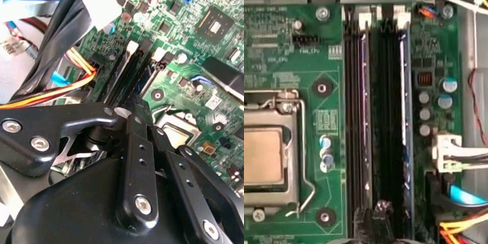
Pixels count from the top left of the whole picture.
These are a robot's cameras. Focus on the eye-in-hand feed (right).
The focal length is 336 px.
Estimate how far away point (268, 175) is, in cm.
19.0
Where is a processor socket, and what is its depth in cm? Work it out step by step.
Pixel: (257, 158)
Edge pixels: (255, 128), (255, 185)
Size in the image = 185 − 128 = 57 px
Real size ≈ 3.3 cm
Depth = focal length × real size ÷ size in the image = 336 × 3.3 ÷ 57 = 19.5 cm
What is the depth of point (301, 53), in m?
0.196
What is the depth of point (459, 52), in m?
0.202
